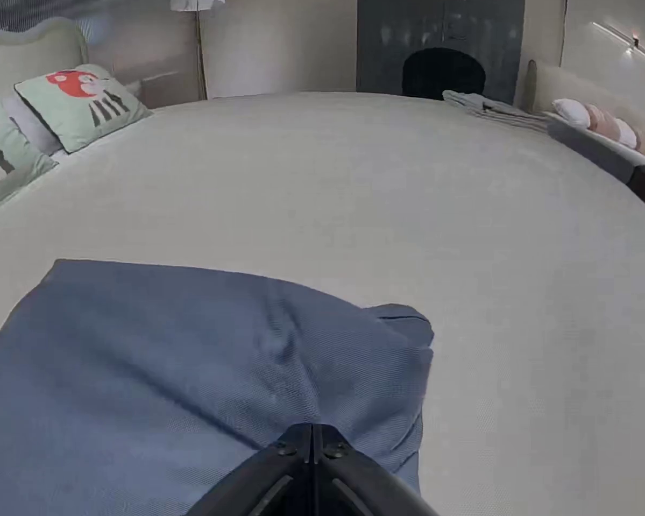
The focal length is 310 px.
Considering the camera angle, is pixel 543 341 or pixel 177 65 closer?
pixel 543 341

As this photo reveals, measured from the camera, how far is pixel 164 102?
6.341 ft

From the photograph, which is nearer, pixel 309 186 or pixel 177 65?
pixel 309 186

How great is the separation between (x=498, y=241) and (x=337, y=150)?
0.26m

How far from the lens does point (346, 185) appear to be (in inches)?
12.22

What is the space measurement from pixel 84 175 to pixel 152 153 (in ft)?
0.47

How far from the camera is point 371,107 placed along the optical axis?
0.76 m

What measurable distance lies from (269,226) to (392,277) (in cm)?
10.9

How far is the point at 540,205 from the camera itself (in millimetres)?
304

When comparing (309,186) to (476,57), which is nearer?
(309,186)

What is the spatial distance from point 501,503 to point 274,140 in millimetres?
505

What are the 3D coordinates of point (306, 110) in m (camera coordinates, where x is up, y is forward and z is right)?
(0.375, 0.722, -0.038)

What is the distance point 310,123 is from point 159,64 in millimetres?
2049

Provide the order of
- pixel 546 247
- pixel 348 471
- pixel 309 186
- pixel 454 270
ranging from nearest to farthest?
pixel 348 471
pixel 454 270
pixel 546 247
pixel 309 186

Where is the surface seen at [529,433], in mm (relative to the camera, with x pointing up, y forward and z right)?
(-79, 106, 99)

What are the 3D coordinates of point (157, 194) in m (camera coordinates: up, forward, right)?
(0.078, 0.319, -0.189)

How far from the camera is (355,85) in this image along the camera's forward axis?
243.0 cm

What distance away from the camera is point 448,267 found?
8.02 inches

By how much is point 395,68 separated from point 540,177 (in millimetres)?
2464

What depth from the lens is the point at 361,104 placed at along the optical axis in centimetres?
82.3

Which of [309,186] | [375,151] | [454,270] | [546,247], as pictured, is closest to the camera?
[454,270]

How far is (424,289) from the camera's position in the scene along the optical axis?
7.30 inches

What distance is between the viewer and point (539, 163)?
0.45 m
